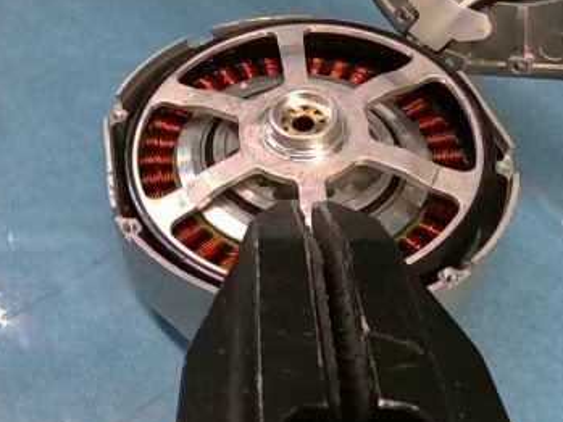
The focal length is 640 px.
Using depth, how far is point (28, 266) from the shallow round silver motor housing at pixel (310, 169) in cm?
7.7 cm.
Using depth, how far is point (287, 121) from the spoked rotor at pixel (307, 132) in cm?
0.5 cm.
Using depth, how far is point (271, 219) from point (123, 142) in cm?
6.4 cm.
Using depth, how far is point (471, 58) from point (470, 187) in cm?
4.3 cm.
